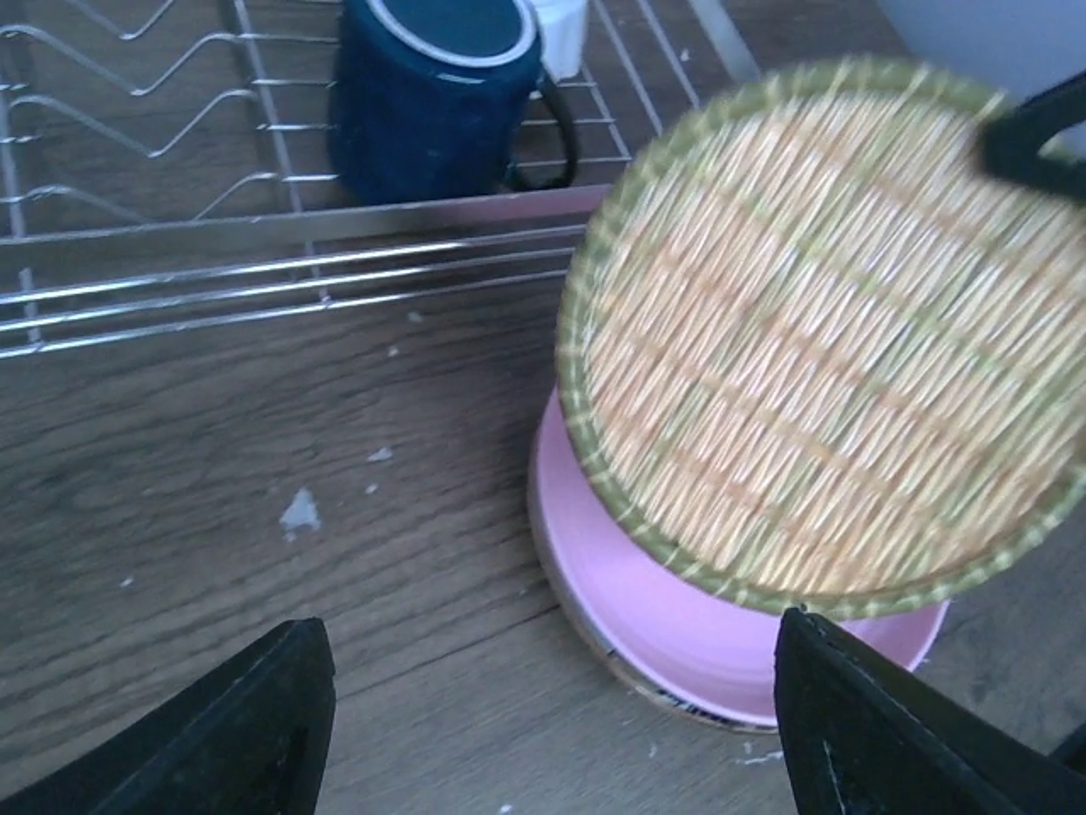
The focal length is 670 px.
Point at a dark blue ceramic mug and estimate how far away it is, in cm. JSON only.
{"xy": [435, 77], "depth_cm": 25.4}
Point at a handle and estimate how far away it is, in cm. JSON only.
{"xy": [548, 89], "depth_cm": 29.2}
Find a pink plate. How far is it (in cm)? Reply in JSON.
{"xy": [696, 644], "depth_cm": 28.3}
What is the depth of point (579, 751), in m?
0.28
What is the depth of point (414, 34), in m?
0.25
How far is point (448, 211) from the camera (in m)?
0.31
